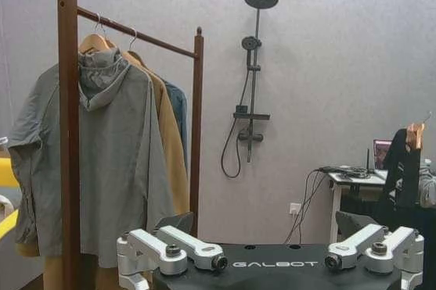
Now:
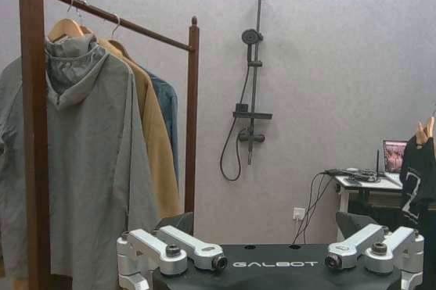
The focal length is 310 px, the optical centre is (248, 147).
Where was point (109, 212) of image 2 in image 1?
[131, 198]
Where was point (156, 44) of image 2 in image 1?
[162, 50]
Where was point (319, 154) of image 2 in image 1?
[314, 152]
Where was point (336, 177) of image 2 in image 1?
[330, 174]
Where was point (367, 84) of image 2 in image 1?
[359, 87]
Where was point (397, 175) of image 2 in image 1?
[385, 172]
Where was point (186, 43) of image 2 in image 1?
[192, 51]
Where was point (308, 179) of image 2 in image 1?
[303, 176]
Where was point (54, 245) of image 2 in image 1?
[82, 227]
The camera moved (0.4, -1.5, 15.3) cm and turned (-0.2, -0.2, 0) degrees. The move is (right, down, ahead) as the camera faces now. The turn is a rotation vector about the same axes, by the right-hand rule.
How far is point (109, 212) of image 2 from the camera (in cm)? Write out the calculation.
In image 1: (131, 198)
Lens distortion: small
Without the rotation = (131, 198) rotated by (0.2, 0.2, 0) degrees = (132, 197)
Parallax in x = 132 − 109 = 23 px
Pixels from centre = 132 − 248 = -116 px
Depth = (focal length × move right − pixels from centre × move ahead) / parallax = (310 × 0.4 − (-116) × 15.3) / 23 = (124 − (-1774.8)) / 23 = 1898.8 / 23 = 82.6 cm
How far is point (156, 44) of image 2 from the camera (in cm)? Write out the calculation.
In image 1: (162, 50)
Lens distortion: small
Without the rotation = (162, 50) rotated by (0.2, 0.2, 0) degrees = (163, 49)
Parallax in x = 163 − 156 = 7 px, too small to triangulate
Depth ≈ 225.1 cm
